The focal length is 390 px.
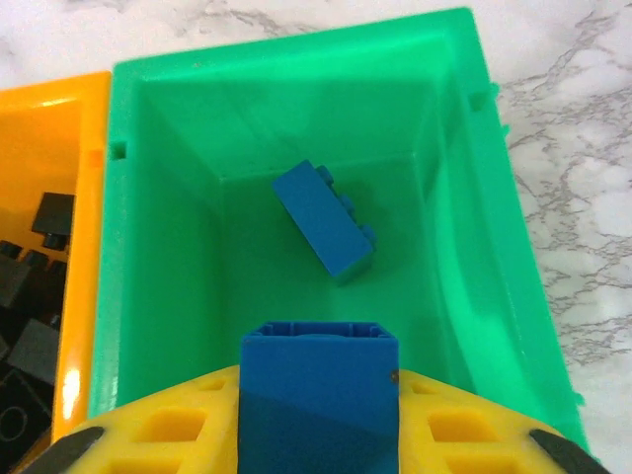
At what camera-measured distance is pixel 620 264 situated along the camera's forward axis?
6.62 inches

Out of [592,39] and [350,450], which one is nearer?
[350,450]

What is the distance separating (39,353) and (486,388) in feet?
0.551

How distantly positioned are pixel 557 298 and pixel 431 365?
63 mm

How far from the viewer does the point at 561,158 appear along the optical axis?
184 mm

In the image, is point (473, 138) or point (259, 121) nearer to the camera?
point (473, 138)

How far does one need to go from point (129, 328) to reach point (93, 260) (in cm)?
2.5

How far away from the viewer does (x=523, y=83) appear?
0.197 metres

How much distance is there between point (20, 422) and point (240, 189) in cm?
13.6

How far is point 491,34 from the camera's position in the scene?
207 millimetres

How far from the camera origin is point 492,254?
0.343 feet

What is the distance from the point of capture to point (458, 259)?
13.8cm

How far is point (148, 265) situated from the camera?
4.75 inches

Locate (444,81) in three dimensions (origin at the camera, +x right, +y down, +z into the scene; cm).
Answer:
(4.3, -5.3, 12.8)

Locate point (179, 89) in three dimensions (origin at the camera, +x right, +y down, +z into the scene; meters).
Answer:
(-0.047, -0.052, 0.133)

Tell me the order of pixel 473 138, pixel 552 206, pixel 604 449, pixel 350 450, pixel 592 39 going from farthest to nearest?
pixel 592 39, pixel 552 206, pixel 604 449, pixel 473 138, pixel 350 450

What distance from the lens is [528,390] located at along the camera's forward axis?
9.4 cm
